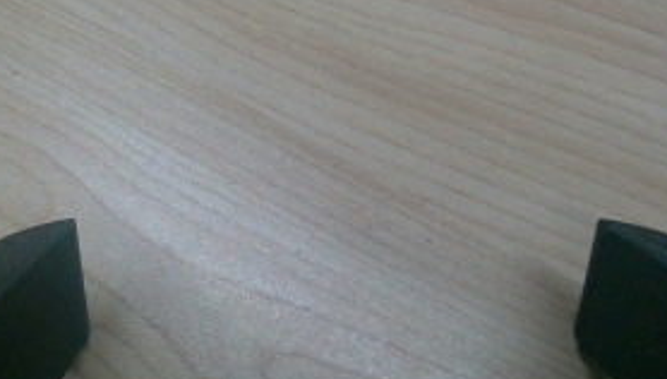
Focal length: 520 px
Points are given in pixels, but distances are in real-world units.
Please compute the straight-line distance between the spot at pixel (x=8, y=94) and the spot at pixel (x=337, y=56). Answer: That's roughly 8.6 centimeters.
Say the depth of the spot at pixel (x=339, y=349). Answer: 10.1 centimeters from the camera.
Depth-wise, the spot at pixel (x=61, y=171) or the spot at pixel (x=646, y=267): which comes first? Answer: The closer one is the spot at pixel (x=646, y=267).
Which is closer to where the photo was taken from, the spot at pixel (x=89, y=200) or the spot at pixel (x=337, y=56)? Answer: The spot at pixel (x=89, y=200), by the look of it.
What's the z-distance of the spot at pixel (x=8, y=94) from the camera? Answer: The camera is 12.8 centimeters from the spot at pixel (x=8, y=94).
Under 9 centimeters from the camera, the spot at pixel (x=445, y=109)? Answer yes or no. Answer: No.
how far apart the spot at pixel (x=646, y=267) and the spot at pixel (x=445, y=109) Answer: That's roughly 6.5 centimeters.
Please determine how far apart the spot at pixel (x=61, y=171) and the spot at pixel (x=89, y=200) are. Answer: Just about 1.1 centimeters.
